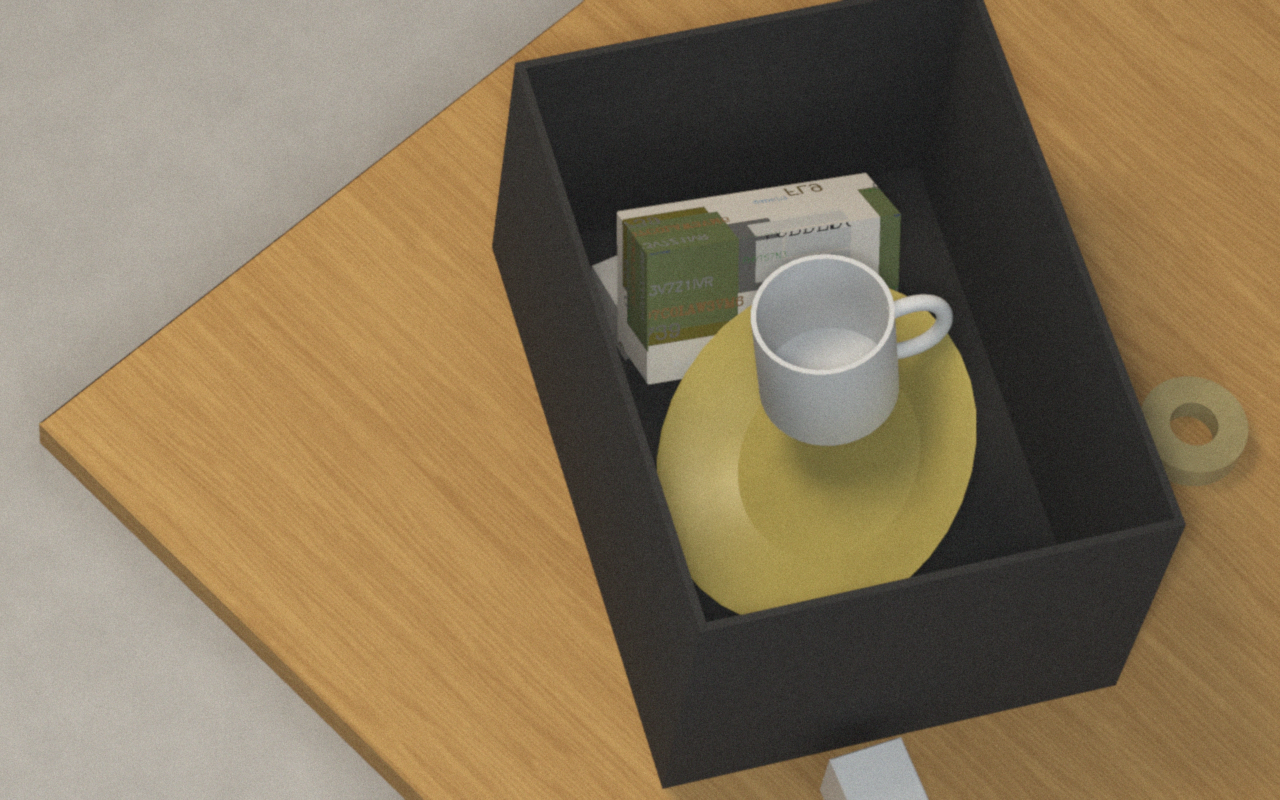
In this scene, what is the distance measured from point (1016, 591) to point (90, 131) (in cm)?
152.3

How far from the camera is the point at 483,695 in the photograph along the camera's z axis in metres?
2.745

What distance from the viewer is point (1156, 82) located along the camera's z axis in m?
3.018

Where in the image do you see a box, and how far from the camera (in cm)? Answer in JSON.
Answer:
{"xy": [731, 258], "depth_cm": 276.0}

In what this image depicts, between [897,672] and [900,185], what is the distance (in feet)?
1.376

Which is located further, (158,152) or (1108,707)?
(158,152)

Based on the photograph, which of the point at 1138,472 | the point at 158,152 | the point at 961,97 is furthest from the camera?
the point at 158,152

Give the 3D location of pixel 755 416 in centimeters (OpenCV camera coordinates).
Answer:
(7.3, 1.0, 277.5)

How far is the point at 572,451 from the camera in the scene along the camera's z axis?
2.783m

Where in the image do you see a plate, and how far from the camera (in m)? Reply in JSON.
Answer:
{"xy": [807, 497], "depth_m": 2.740}

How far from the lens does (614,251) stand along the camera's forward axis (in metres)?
2.908

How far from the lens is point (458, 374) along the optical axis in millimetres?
2855

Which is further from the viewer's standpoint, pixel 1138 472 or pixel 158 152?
pixel 158 152

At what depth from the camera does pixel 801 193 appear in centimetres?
281.0

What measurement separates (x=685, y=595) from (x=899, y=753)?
0.734 ft

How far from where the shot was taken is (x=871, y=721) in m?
2.726

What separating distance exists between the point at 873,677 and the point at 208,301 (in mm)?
519

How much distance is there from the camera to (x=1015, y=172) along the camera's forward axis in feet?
9.054

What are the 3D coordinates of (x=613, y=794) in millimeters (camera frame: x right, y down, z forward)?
(-16, 243, 2721)
